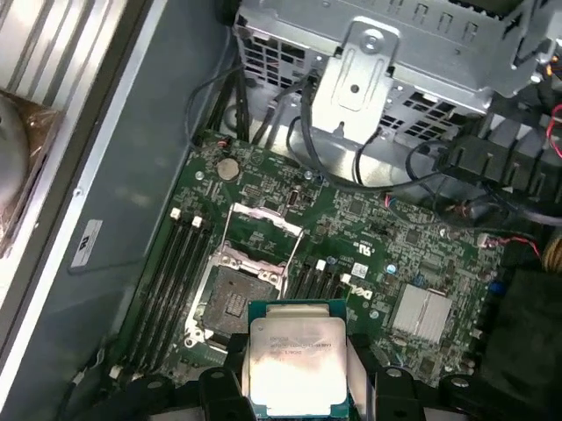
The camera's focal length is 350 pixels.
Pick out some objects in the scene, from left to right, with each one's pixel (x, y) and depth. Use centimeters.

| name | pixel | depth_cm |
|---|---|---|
| black ram slot | [156, 325] | 31.4 |
| black ram slot | [178, 230] | 31.8 |
| black cable | [188, 132] | 29.1 |
| black ram slot | [197, 260] | 31.7 |
| black cable | [242, 124] | 33.6 |
| green motherboard | [243, 223] | 32.0 |
| black cable | [272, 107] | 33.8 |
| metal cpu socket | [298, 365] | 15.2 |
| black cable | [308, 88] | 26.3 |
| black cable | [409, 170] | 31.0 |
| black cable | [501, 231] | 31.7 |
| black cable | [522, 210] | 23.7 |

